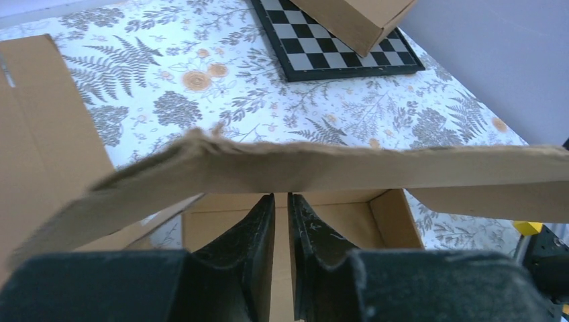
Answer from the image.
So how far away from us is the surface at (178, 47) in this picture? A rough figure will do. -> That's 43 centimeters.
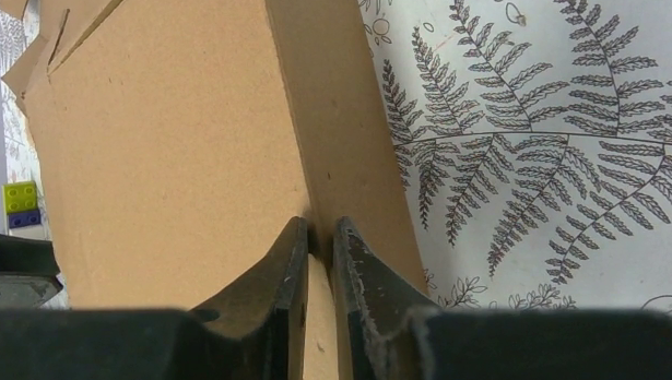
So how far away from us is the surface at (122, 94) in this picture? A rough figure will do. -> That's 22 centimeters.
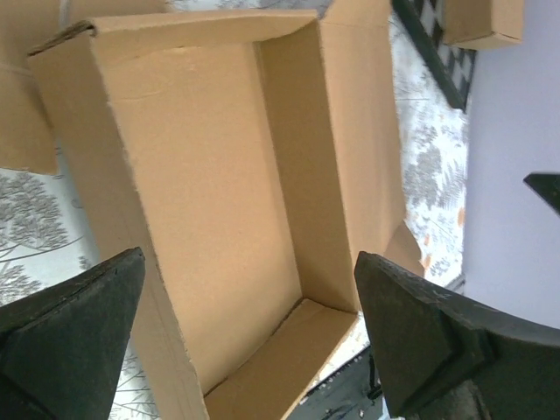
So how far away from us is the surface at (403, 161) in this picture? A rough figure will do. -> That's 54 centimeters.
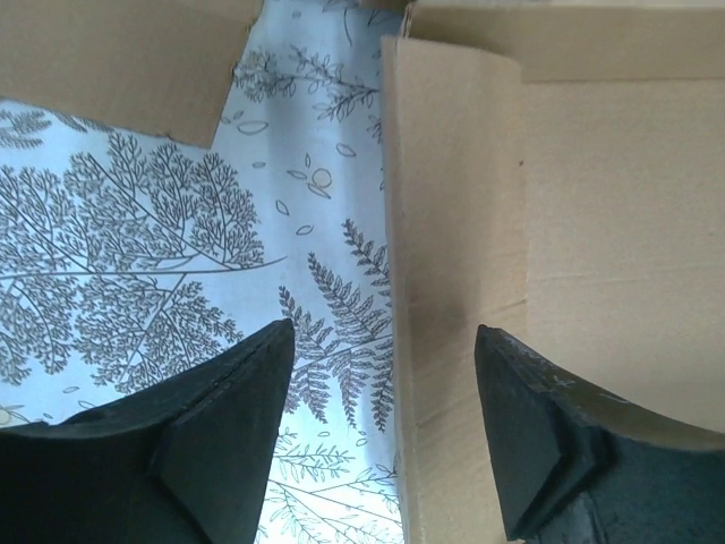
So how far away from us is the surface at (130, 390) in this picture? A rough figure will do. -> That's 20 centimeters.
